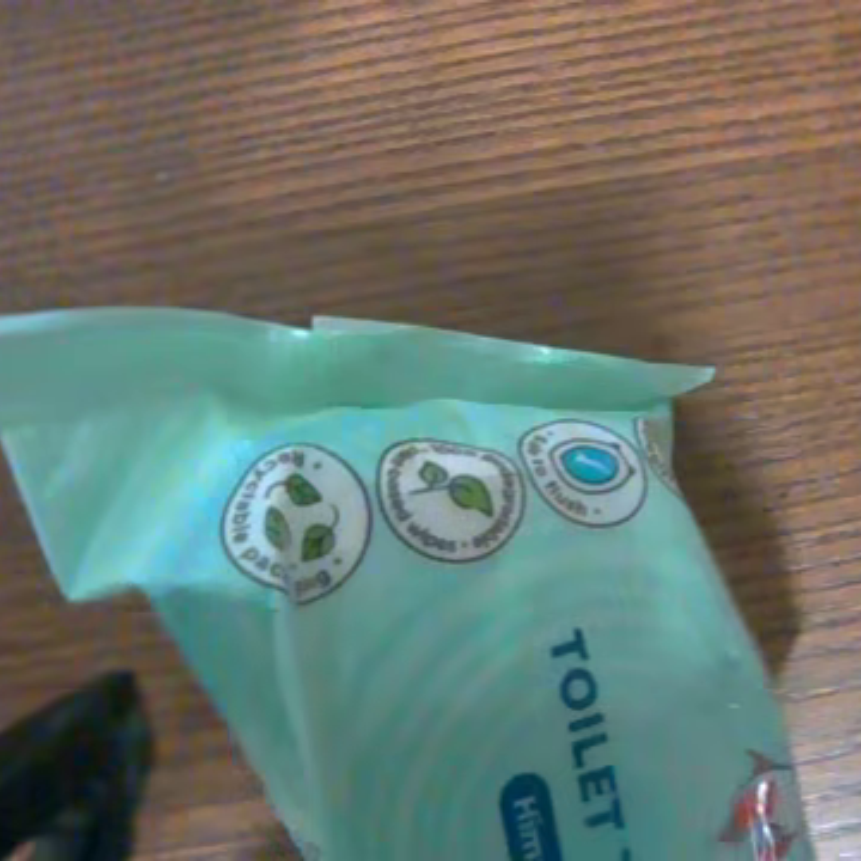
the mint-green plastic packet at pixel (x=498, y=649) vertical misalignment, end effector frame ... 0.022 meters up.
